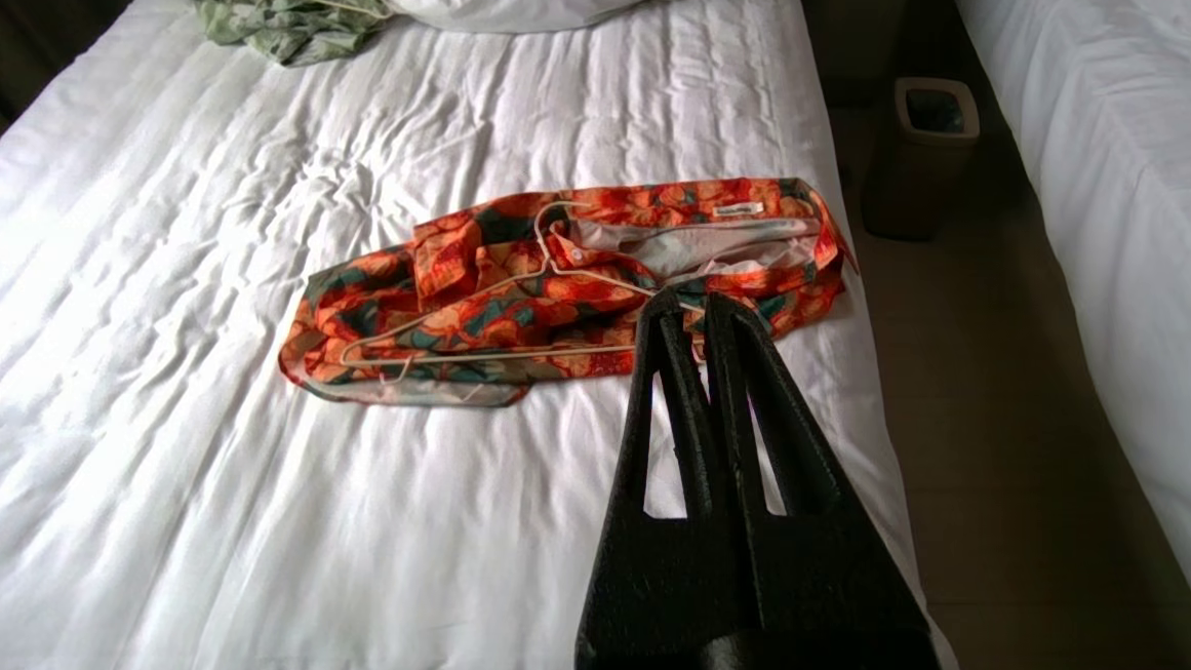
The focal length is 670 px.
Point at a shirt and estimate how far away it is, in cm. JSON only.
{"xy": [525, 296], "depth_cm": 67.9}
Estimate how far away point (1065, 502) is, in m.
1.20
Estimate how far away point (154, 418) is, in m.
0.64
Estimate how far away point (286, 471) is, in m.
0.60
